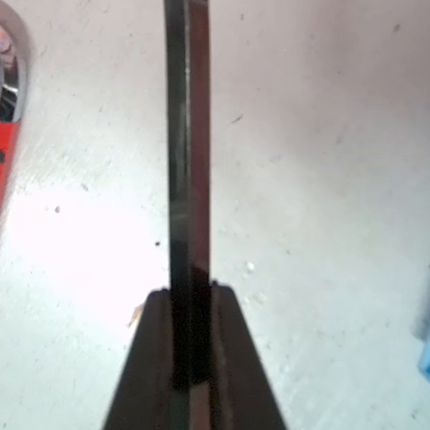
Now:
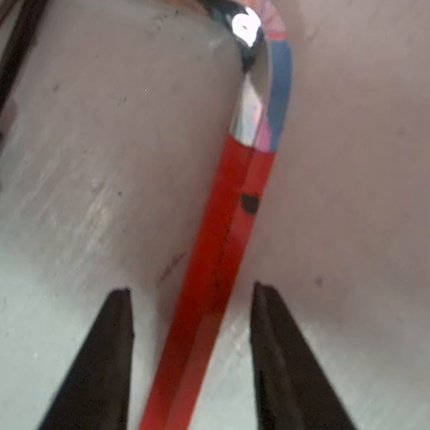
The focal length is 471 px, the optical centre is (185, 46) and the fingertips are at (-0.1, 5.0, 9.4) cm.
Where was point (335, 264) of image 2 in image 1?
[67, 196]
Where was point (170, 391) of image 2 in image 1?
out of view
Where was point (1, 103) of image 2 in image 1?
out of view
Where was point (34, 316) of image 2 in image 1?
out of view
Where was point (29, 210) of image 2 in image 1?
out of view
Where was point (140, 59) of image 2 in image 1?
out of view
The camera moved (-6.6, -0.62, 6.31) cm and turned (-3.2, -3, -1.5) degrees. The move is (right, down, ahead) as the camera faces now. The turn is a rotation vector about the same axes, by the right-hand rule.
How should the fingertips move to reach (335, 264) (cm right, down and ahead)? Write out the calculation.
In image 1: (67, 196)
Lens distortion: small
Without the rotation = (67, 196) rotated by (3.2, 3, 1.5) degrees = (91, 163)
Shift in x = 91 - 335 = -244 px
Pixels from centre = 91 - 185 = -94 px
Depth = (focal length * move right - pixels from centre * move ahead) / shift = (471 * (-6.6) - (-94) * 6.31) / (-244) = (-3108.6 - (-593.14)) / (-244) = -2515.46 / (-244) = 10.3 cm
Right of the camera ~ 3.3 cm
Down from the camera ~ 4.5 cm
Offset = (right, down, depth) - fingertips = (3.3, 4.5, 10.3) - (-0.1, 5.0, 9.4) = (3.4, -0.5, 0.9) cm
Would the fingertips close on that exact spot? maybe
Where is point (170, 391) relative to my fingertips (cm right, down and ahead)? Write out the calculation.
In image 1: out of view, so can't triangulate
Depth ~ 10.3 cm
Right of the camera ~ -0.3 cm
Down from the camera ~ 7.1 cm
Offset = (right, down, depth) - fingertips = (-0.3, 7.1, 10.3) - (-0.1, 5.0, 9.4) = (-0.2, 2.1, 0.9) cm
Would the fingertips close on that exact spot? no
